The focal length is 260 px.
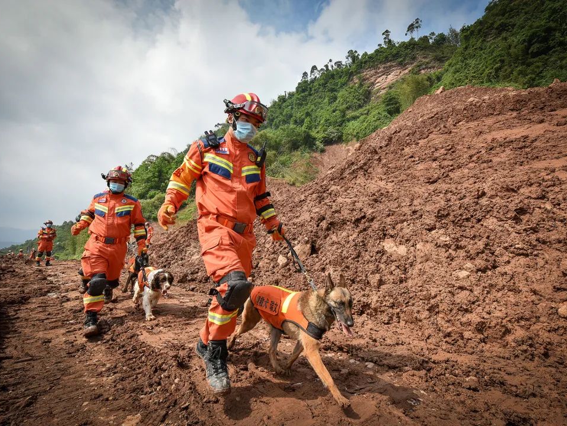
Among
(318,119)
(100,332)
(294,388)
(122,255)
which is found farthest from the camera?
(318,119)

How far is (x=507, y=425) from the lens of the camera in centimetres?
205

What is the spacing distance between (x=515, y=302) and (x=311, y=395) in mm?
3043

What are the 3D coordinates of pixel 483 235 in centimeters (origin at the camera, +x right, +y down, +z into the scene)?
(344, 38, 428)

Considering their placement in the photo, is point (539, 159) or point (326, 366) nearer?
point (326, 366)

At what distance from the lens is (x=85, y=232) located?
2494 cm

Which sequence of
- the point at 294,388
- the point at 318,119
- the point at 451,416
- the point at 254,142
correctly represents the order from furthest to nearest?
the point at 318,119 → the point at 254,142 → the point at 294,388 → the point at 451,416

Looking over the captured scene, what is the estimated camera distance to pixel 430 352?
3.30 m

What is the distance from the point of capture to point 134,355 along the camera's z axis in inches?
128

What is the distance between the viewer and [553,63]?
414 inches

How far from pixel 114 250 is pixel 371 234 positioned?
16.4ft

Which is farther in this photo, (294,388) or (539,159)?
(539,159)

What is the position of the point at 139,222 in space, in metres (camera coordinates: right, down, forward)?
(-2.82, 0.18, 5.12)

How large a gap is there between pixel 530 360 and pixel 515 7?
88.0 ft

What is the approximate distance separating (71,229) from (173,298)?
8.58 ft

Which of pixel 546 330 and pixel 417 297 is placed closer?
pixel 546 330

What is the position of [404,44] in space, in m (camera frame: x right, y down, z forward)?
(23.05, -32.01, 47.87)

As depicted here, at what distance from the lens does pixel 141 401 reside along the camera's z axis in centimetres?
236

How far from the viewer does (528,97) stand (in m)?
7.50

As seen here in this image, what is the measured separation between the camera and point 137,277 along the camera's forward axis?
19.7 feet

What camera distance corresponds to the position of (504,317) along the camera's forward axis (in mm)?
3297

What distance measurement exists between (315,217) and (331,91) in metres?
55.1

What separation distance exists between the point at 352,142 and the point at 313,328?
1051 inches
